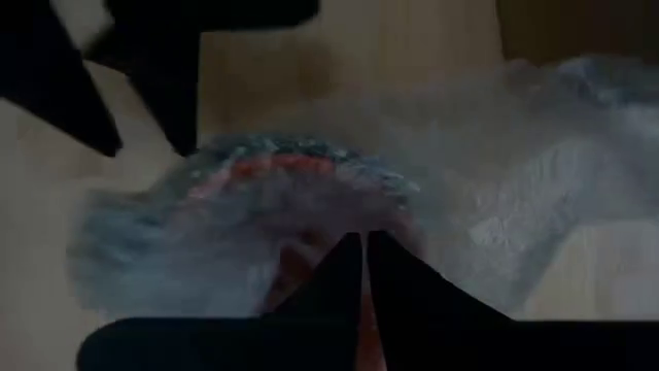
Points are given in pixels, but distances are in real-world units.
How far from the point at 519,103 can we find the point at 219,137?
7.09 inches

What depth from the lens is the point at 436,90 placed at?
0.197 metres

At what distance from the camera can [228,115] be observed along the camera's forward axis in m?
0.197

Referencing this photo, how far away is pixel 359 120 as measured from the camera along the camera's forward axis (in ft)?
0.651

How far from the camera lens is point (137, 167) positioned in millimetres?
199

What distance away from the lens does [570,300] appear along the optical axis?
0.707 ft

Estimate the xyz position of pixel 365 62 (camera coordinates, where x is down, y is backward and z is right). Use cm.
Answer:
(-7.3, -19.5, 2.0)

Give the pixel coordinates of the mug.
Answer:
(293,169)

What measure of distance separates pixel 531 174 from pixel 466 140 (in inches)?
1.83

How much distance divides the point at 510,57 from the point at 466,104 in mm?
36

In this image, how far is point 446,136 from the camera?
0.658 feet

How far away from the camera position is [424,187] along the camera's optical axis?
0.670ft

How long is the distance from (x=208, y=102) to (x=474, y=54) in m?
0.158

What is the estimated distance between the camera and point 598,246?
211 millimetres

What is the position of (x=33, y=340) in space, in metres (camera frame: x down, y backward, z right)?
(0.098, -0.211, -0.188)
